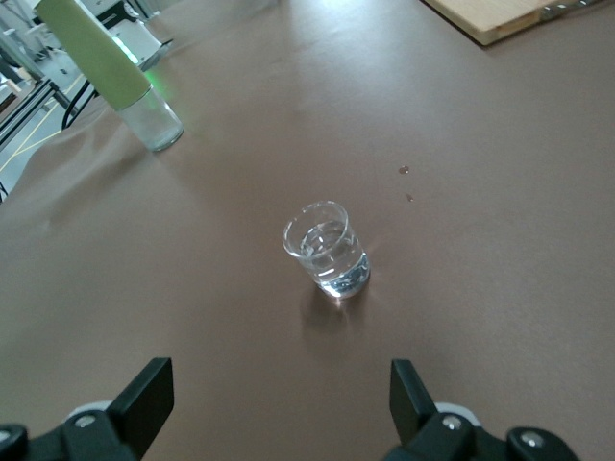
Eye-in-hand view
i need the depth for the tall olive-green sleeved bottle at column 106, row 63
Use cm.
About 51.3 cm.
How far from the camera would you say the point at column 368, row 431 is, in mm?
That's 214 mm.
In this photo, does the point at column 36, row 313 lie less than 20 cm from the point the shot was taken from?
No
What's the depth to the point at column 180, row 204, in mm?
Looks like 469 mm.
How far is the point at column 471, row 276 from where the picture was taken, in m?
Its depth is about 0.250 m.
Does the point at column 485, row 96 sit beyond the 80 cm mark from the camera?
No
